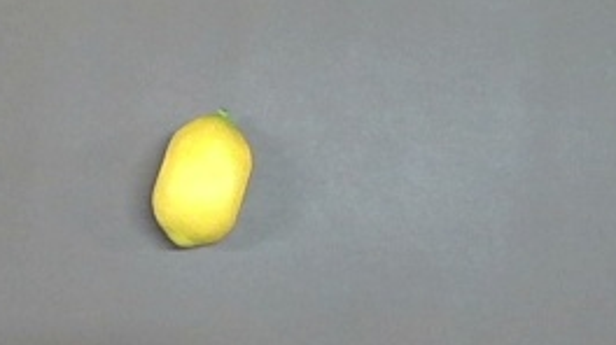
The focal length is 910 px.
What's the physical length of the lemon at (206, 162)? 8.9 centimeters
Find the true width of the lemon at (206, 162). 5.5 centimeters
